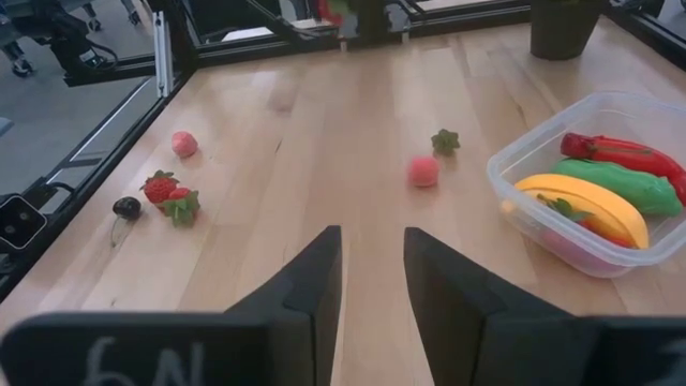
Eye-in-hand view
- object width the pink fruit at (422, 172): 2.7 centimeters
